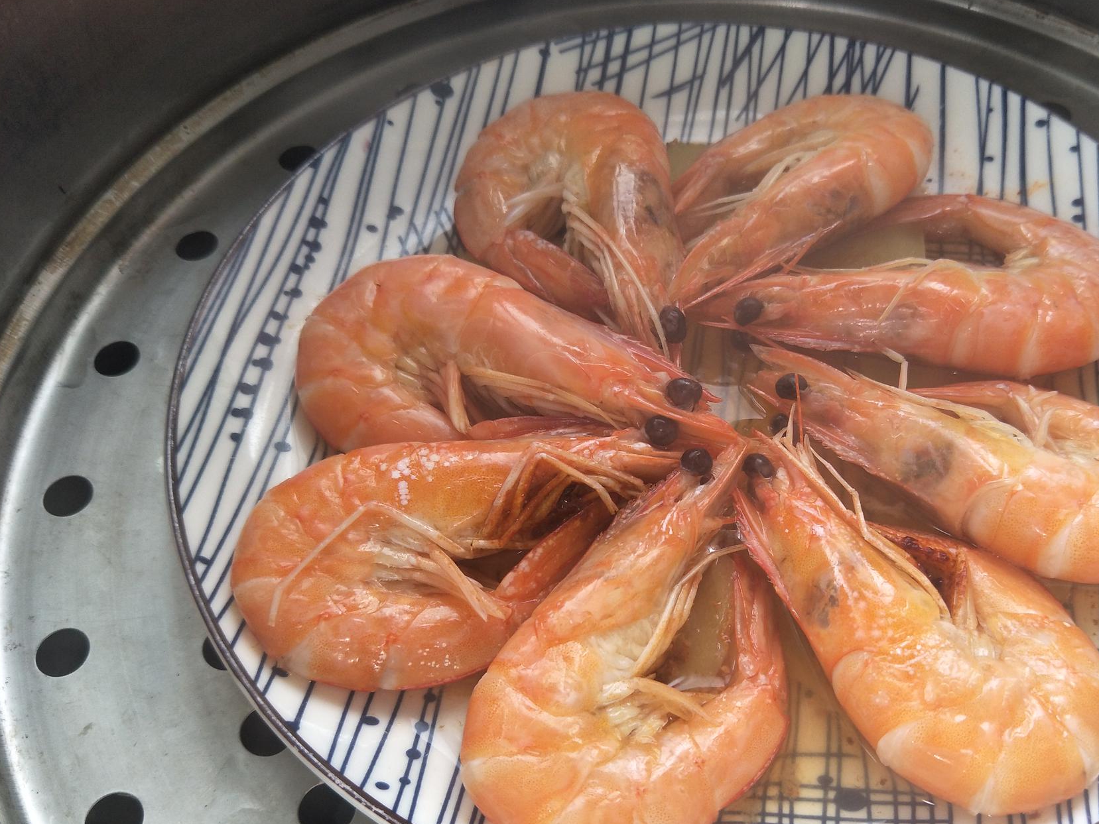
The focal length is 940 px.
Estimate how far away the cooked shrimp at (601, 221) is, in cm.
18.8
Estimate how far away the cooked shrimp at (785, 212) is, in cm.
21.7
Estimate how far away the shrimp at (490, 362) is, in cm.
18.8
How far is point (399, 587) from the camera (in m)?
0.156
